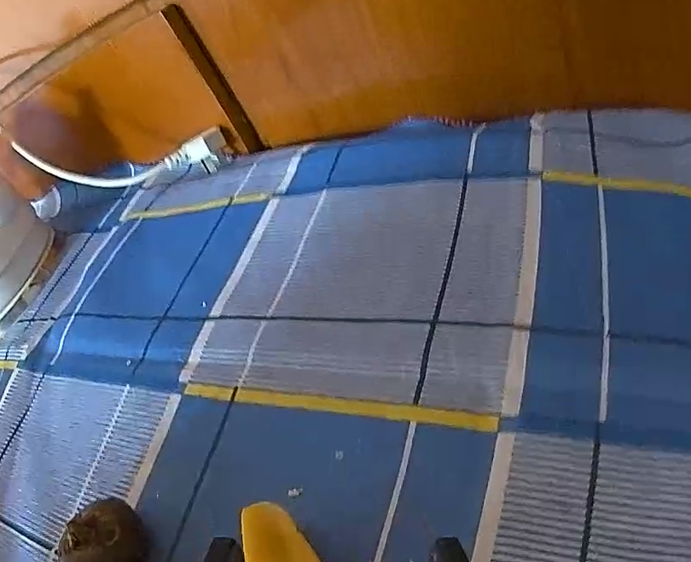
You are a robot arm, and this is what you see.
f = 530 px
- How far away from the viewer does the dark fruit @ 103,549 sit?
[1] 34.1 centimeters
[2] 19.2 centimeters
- 2
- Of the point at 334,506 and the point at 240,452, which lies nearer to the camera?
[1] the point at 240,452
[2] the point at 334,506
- 2
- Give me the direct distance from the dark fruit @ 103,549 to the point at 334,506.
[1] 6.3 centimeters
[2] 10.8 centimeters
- 2
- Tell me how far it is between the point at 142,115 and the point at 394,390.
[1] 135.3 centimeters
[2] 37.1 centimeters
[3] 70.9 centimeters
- 2
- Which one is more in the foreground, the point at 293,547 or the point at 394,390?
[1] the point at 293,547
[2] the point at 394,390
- 1
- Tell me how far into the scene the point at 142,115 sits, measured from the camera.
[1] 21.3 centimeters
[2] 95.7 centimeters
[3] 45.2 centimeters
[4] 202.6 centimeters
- 3
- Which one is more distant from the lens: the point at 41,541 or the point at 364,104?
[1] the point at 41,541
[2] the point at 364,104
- 2
